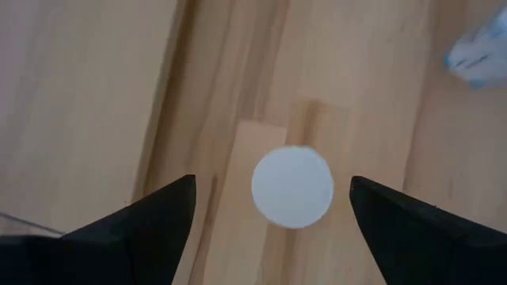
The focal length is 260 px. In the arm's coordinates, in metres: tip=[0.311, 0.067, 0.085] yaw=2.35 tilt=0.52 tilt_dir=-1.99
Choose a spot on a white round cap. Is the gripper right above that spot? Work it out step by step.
White round cap: at (293, 184)
Spot straight below the gripper: (286, 187)
Offset right in the image ≈ 0.004 m
Offset up in the image ≈ 0.001 m
Image right, in the arm's axes = (cos(yaw), sin(yaw)) = (cos(2.35), sin(2.35)) = (-0.703, 0.711)
Image up, in the arm's axes = (-sin(yaw), cos(yaw)) = (-0.711, -0.703)
Move = offset right * image right + offset up * image up = 0.004 * (-0.703, 0.711) + 0.001 * (-0.711, -0.703) = (-0.004, 0.002) m
Target = tip + move = (0.311, 0.067) + (-0.004, 0.002) = (0.307, 0.069) m
Distance to move = sqrt((-0.004)^2 + 0.002^2) = 0.004 m
Lined up (within 0.02 m)? 0.004 < 0.02, so yes
